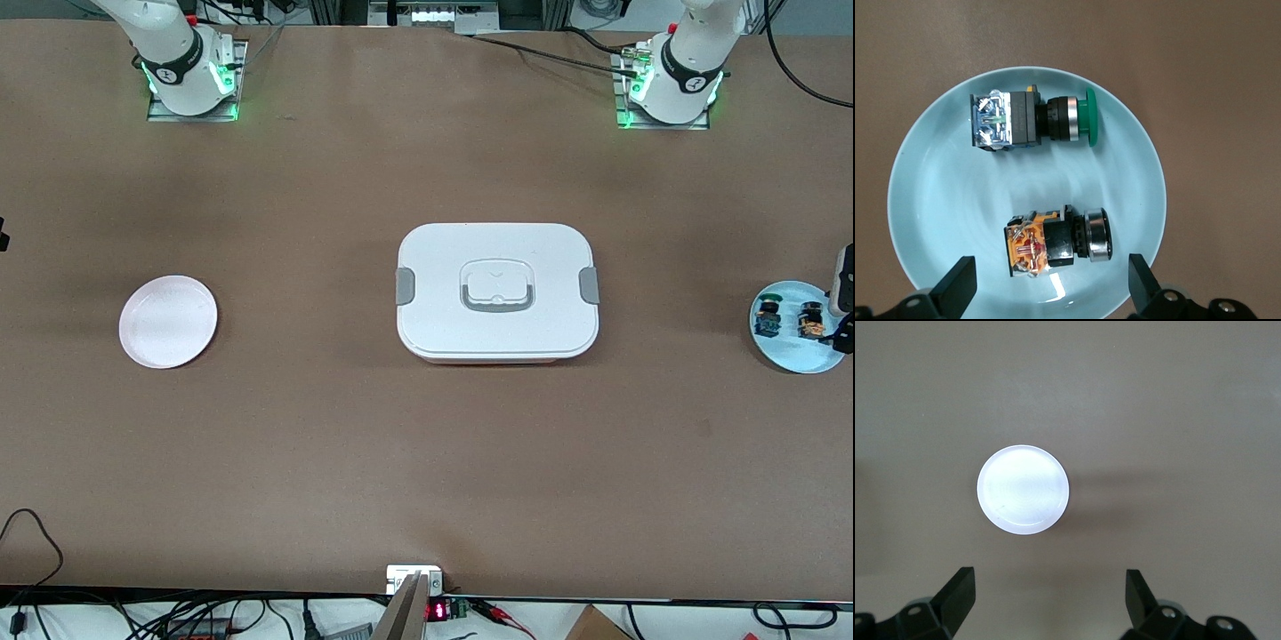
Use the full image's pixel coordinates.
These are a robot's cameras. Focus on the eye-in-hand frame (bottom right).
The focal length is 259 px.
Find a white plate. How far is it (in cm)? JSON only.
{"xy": [1023, 489], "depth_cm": 53.2}
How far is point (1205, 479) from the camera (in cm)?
53.7
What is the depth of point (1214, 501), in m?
0.545
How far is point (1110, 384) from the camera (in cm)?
50.2
